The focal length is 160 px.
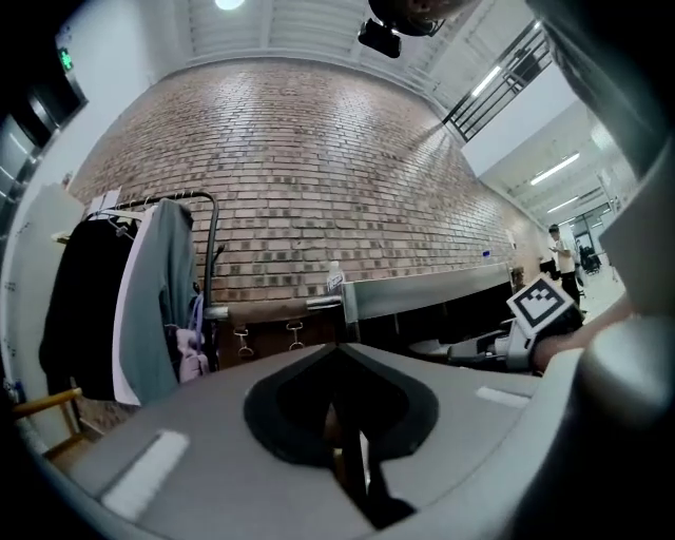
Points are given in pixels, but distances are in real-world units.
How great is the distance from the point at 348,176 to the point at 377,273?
2.297 ft

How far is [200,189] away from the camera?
71.2 cm

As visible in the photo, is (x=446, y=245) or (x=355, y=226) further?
(x=446, y=245)

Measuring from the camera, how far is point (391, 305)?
326mm

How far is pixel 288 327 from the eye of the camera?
0.285 m

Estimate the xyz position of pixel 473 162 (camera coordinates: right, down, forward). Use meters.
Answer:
(2.281, -1.777, 1.919)

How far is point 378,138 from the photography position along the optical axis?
4.206 ft

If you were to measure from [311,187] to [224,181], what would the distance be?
538 millimetres

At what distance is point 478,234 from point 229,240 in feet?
7.253

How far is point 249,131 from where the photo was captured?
35.44 inches

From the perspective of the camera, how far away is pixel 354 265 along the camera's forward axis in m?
0.865

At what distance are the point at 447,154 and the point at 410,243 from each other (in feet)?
6.353

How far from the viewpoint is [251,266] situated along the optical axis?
0.711m

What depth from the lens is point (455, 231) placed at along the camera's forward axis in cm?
124.9

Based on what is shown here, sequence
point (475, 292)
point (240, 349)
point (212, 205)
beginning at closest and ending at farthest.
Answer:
point (240, 349)
point (475, 292)
point (212, 205)

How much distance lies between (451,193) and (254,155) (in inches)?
73.90

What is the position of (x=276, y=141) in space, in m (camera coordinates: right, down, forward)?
(-0.445, -0.915, 0.937)

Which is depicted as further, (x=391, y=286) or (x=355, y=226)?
(x=355, y=226)

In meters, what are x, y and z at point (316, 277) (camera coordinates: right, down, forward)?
(-0.106, 0.051, 0.788)

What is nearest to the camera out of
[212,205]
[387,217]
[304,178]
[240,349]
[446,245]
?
[240,349]

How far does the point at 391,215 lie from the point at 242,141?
1205 mm

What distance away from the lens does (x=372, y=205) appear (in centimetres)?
101.6

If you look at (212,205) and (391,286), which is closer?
(391,286)
